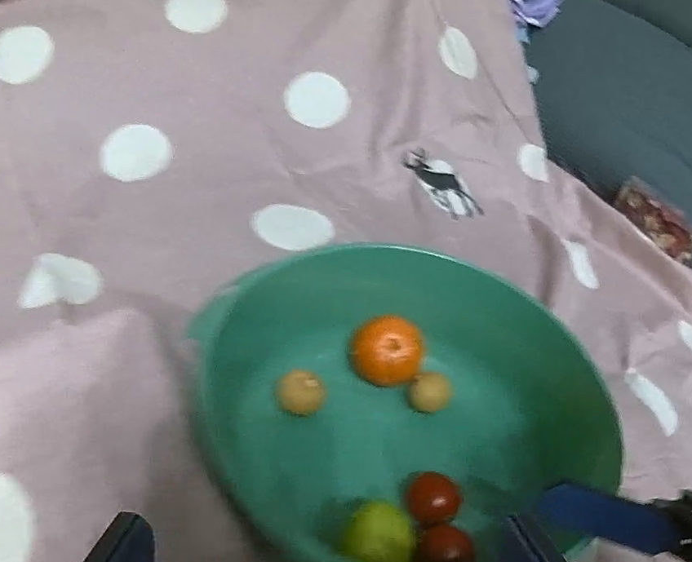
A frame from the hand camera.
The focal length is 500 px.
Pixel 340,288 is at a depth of 30 cm.
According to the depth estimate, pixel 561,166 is 65 cm from the camera.
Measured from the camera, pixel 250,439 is 25 cm away.
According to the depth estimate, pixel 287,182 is 49 cm from the camera.
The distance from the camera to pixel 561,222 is 60 cm.
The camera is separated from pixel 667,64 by 63 cm.
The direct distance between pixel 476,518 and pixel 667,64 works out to 76 cm.
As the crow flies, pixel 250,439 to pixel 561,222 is 50 cm.
